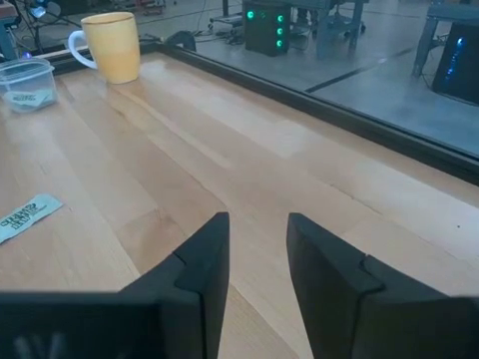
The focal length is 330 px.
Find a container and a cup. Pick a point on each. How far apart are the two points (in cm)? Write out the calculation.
Container: at (20, 78), depth ~ 46.5 cm
Cup: at (109, 33), depth ~ 51.2 cm
Offset across the image ~ 14.1 cm
Depth offset = 51.2 - 46.5 = 4.7 cm
Total distance = sqrt(offset across the image**2 + depth offset**2) = sqrt(14.1**2 + 4.7**2) = 14.9 cm
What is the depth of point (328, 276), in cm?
7.3
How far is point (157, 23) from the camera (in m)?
4.059
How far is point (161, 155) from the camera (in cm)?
37.9
